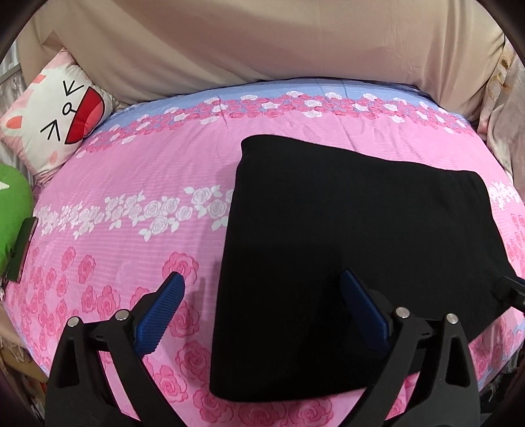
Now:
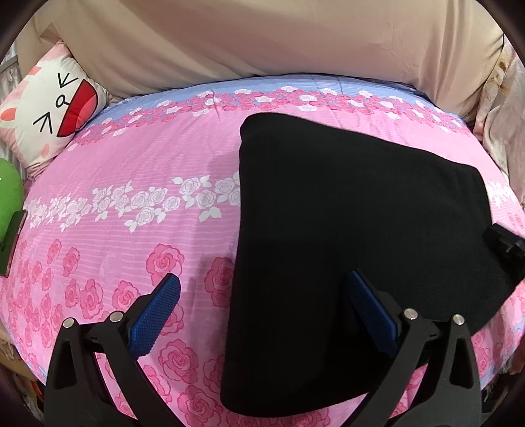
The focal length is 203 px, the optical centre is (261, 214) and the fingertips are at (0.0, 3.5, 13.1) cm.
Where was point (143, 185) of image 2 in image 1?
[155, 195]
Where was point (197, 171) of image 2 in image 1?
[207, 181]
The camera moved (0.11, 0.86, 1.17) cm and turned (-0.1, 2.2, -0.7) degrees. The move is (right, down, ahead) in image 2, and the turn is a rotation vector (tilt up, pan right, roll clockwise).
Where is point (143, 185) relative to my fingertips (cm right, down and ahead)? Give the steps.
Same point in image 1: (155, 195)
Lens distortion: too large to triangulate
Depth by eye ≈ 22.2 cm
Right of the camera ≈ -14.8 cm
Down from the camera ≈ -3.7 cm
Offset = (right, down, depth) - fingertips = (-14.8, -3.7, 22.2) - (0.0, 3.5, 13.1) = (-14.8, -7.2, 9.1) cm
Would the fingertips close on that exact spot? no
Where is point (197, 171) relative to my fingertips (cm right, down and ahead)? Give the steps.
Same point in image 1: (207, 181)
Lens distortion: small
Without the rotation = (207, 181) rotated by (0.1, -2.2, 0.7) degrees = (199, 180)
Disparity in y = 180 - 171 = 9 px, too small to triangulate
Depth by eye ≈ 22.8 cm
Right of the camera ≈ -7.6 cm
Down from the camera ≈ -5.1 cm
Offset = (right, down, depth) - fingertips = (-7.6, -5.1, 22.8) - (0.0, 3.5, 13.1) = (-7.6, -8.6, 9.7) cm
Would the fingertips close on that exact spot? no
